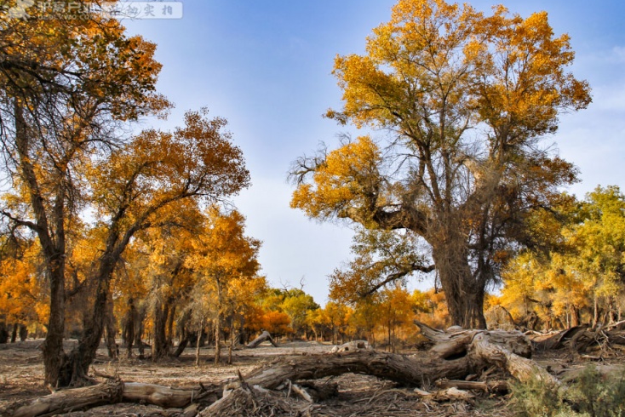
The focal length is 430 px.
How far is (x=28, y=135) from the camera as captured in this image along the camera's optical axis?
4411 mm

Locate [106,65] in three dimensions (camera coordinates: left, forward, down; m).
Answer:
(2.35, 4.92, -1.63)

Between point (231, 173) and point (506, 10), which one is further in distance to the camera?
point (506, 10)

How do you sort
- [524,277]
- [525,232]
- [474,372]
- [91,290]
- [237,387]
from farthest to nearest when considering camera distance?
[524,277] > [525,232] > [91,290] > [474,372] > [237,387]

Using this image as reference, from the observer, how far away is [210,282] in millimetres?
19577

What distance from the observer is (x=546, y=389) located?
4437 millimetres

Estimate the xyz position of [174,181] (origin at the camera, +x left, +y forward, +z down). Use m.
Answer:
(3.47, 10.87, -0.68)

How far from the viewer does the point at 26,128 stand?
13.4ft

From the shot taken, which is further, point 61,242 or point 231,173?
point 231,173

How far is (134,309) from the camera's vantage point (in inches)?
886

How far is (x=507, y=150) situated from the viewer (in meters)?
15.5

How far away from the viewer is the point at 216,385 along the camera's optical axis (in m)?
5.57

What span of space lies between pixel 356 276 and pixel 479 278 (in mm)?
4265

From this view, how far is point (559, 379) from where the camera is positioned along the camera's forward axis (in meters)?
5.74

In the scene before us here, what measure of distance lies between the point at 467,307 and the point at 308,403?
9.96 meters

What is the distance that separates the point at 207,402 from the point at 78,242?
8361mm

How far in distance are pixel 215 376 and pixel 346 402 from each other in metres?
7.92

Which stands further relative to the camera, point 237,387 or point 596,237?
point 596,237

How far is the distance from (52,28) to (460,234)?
39.6 feet

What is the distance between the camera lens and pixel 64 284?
30.1ft

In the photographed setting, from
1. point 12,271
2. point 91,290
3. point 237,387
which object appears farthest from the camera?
point 12,271

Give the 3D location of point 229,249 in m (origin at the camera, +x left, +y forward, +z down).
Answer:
(3.77, 19.53, 1.88)

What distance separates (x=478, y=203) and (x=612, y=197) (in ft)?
78.6
